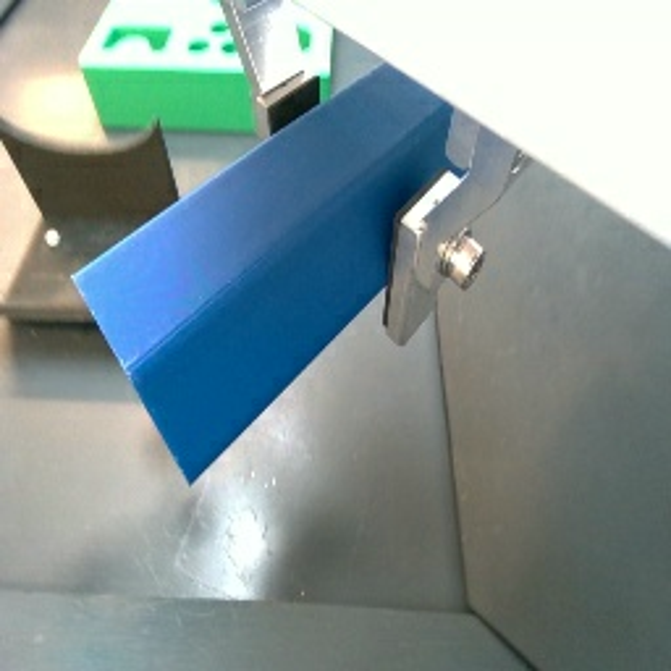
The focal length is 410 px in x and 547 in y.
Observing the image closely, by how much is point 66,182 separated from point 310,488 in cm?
26.2

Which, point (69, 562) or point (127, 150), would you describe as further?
point (127, 150)

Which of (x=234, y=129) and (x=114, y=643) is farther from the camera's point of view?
(x=234, y=129)

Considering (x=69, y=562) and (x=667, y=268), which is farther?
(x=69, y=562)

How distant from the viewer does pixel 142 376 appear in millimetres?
79

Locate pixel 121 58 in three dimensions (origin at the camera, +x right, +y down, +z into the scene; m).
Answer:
(-0.189, -0.191, 0.372)

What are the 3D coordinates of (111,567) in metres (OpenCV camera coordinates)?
(-0.124, 0.099, 0.231)

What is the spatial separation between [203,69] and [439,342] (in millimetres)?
276

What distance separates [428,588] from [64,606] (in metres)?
0.19

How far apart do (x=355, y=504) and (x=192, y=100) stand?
0.32 m

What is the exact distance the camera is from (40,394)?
0.912 feet

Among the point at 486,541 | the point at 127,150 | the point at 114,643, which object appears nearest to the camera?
the point at 114,643

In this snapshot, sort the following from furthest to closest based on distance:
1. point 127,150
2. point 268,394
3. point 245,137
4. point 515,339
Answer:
point 245,137 > point 127,150 > point 515,339 > point 268,394

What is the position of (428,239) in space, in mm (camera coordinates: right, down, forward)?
(25, -18, 103)

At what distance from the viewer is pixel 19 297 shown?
305mm

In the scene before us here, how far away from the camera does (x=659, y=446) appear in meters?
0.17

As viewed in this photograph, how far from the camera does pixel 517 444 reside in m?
0.22

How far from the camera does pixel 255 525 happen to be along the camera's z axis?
242 mm

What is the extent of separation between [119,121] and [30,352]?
201 millimetres

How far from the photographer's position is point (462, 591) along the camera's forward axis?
0.23 metres

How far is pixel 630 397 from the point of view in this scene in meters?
0.19

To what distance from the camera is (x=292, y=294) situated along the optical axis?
100mm

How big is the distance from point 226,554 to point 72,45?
19.28 inches
